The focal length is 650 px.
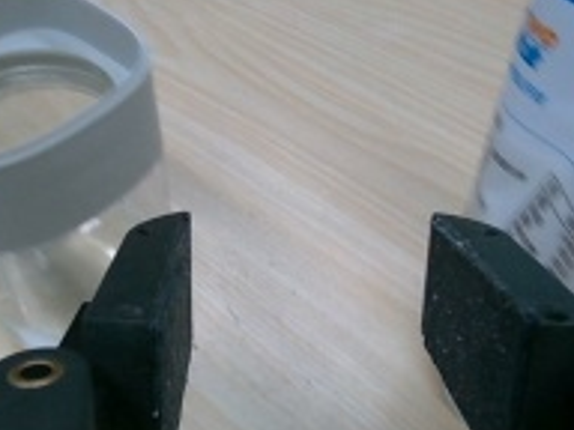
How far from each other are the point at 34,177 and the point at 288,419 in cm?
12.1

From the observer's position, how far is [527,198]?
0.515 feet

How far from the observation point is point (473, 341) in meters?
0.09

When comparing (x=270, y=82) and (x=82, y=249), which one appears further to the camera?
(x=270, y=82)

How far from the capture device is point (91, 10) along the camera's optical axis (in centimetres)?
20.4

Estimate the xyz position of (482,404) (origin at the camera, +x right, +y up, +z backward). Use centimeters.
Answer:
(2.5, -2.4, -8.3)

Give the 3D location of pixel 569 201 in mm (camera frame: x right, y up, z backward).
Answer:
(62, 3, -146)

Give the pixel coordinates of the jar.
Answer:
[10,132]

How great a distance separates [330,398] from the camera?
23.2cm

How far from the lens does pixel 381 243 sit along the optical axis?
10.99 inches

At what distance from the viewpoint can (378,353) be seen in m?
0.24

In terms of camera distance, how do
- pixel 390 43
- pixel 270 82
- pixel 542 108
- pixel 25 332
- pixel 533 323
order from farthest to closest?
pixel 390 43 → pixel 270 82 → pixel 25 332 → pixel 542 108 → pixel 533 323

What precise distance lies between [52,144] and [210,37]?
0.718ft

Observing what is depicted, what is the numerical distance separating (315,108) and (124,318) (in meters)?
0.27

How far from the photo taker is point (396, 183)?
302 mm

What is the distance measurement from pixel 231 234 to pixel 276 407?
0.262 ft

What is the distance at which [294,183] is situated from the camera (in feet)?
0.98

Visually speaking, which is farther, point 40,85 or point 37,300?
point 37,300
